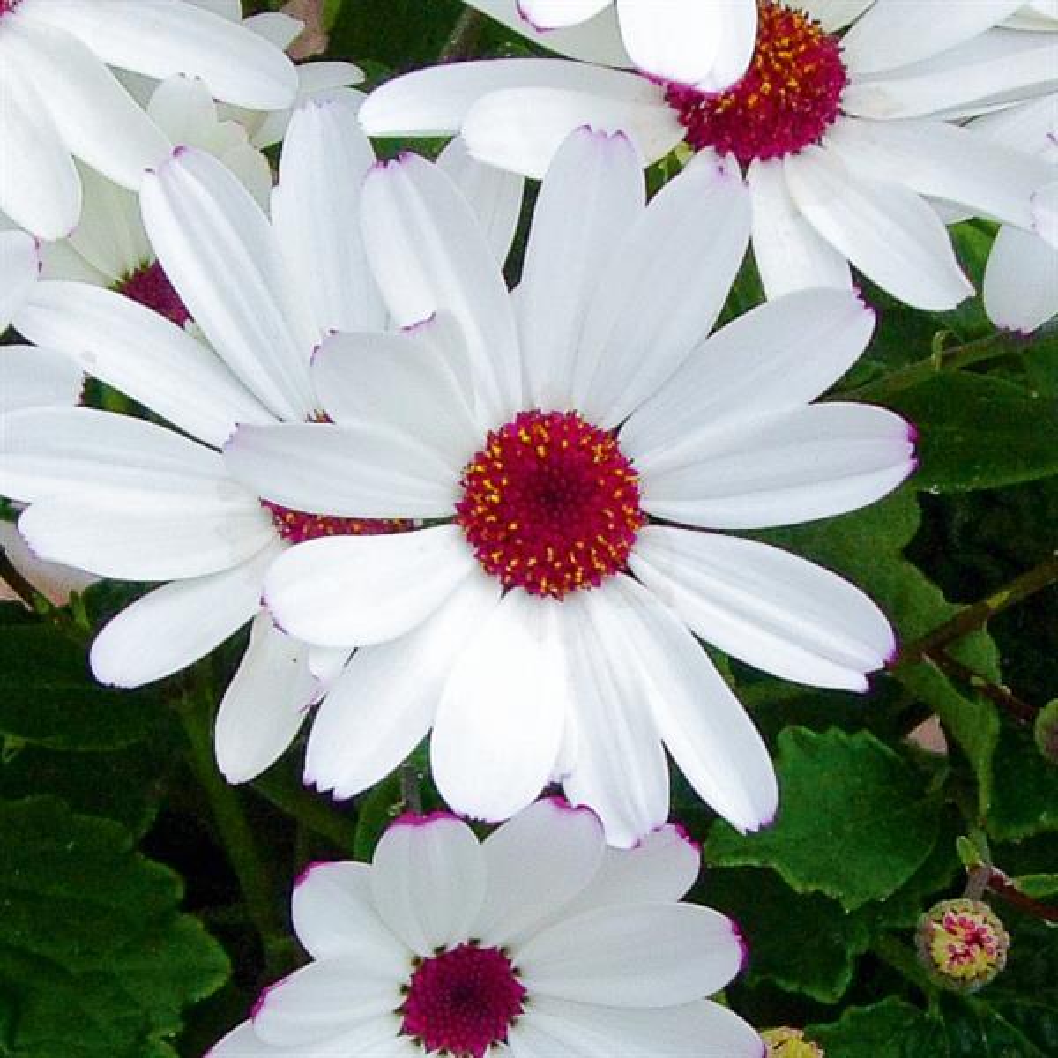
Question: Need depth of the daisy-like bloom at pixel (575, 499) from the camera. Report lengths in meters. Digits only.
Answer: 0.220

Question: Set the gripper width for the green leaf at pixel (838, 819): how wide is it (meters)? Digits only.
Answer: 0.019

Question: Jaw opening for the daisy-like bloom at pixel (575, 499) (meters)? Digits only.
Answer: 0.049

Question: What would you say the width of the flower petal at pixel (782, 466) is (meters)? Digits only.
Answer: 0.008

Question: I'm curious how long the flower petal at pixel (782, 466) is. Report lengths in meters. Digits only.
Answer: 0.020

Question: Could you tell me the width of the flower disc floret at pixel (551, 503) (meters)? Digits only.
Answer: 0.014

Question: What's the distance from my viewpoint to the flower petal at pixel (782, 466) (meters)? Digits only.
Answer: 0.209

